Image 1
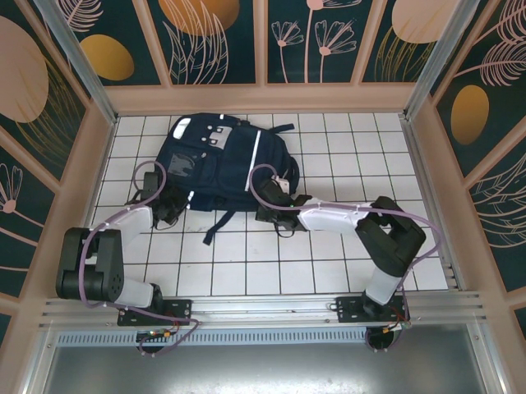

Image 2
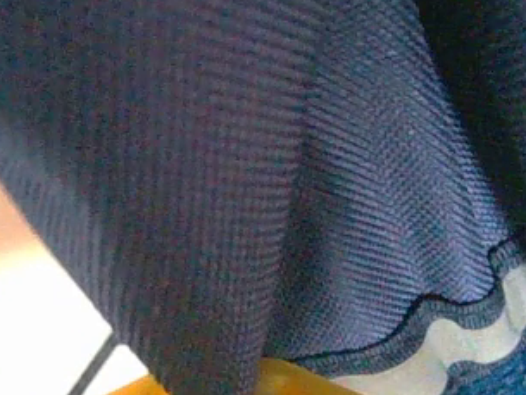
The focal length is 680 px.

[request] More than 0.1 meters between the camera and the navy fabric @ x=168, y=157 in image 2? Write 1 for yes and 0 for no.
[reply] 0
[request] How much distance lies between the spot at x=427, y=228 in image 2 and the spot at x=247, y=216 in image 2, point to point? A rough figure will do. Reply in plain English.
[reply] Approximately 0.05 meters.
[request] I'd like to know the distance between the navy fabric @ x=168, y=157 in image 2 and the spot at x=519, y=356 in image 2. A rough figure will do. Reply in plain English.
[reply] About 0.09 meters, straight-line.
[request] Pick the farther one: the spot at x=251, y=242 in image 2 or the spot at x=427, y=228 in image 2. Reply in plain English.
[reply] The spot at x=427, y=228 in image 2, I'd say.
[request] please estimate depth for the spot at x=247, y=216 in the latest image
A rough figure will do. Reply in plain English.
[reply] 0.08 meters, roughly.
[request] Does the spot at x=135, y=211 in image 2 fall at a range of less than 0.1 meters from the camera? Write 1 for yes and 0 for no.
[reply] 1
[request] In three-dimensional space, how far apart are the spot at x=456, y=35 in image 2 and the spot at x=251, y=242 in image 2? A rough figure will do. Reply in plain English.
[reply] It's about 0.05 meters.
